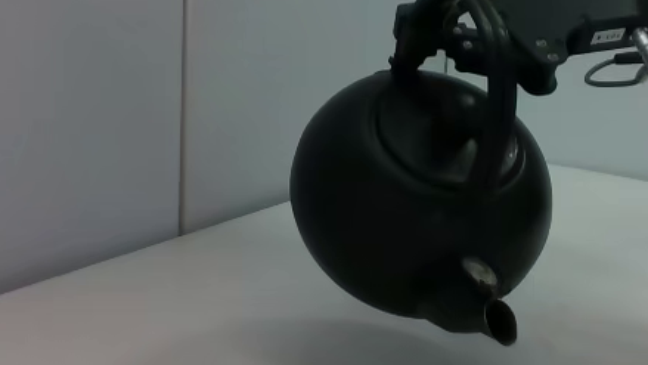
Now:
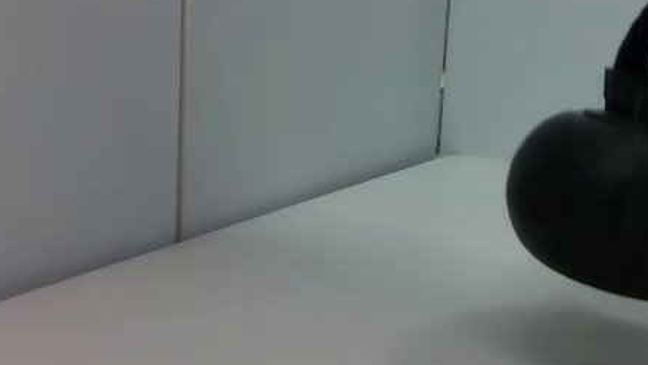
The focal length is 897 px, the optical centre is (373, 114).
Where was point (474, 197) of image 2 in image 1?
hidden
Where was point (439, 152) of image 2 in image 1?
hidden
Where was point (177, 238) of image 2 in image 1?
[179, 232]
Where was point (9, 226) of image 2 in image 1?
[11, 220]
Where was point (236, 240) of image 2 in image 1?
[237, 234]
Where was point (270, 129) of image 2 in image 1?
[271, 124]
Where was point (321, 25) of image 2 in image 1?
[322, 20]
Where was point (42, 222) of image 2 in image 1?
[43, 215]
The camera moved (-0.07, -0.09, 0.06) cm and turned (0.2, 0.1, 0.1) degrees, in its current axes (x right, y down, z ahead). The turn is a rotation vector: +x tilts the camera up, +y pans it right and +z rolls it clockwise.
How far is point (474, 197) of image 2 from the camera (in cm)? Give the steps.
In image 1: hidden, so can't triangulate
Depth: about 81.1 cm
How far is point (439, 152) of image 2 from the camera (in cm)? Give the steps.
In image 1: hidden, so can't triangulate
Depth: about 98.6 cm
